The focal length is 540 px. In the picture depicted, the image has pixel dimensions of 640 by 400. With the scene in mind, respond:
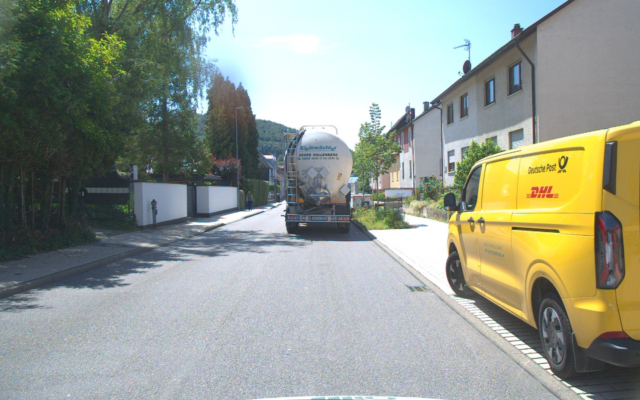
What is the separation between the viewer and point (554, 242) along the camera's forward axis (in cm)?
445

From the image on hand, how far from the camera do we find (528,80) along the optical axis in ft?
71.4

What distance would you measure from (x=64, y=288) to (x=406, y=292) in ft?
18.1

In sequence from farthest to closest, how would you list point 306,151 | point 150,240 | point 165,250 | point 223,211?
point 223,211 → point 306,151 → point 150,240 → point 165,250

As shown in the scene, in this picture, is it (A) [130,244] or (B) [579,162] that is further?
(A) [130,244]

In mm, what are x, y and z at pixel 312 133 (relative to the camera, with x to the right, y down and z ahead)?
(-432, -2105, 18931)

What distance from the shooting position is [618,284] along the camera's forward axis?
11.9 ft

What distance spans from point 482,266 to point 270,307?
2.80 meters

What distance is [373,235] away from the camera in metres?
19.4

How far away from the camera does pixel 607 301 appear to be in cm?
378

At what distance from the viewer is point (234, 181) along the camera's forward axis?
1788 inches

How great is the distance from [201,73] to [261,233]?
8062mm

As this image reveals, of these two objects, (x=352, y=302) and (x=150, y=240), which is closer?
(x=352, y=302)

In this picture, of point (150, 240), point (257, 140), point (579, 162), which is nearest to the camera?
point (579, 162)

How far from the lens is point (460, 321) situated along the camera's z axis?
21.4ft

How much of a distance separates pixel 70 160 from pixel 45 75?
3405 millimetres

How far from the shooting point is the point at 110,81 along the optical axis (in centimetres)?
1429

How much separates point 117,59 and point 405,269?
934cm

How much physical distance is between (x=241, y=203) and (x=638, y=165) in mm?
43553

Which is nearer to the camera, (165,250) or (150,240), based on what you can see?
(165,250)

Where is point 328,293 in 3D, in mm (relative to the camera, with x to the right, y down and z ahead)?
(44, 1451, 8445)

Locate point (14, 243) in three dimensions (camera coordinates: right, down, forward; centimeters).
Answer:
(-685, 98, 1188)

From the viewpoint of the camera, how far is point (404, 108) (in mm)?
60733
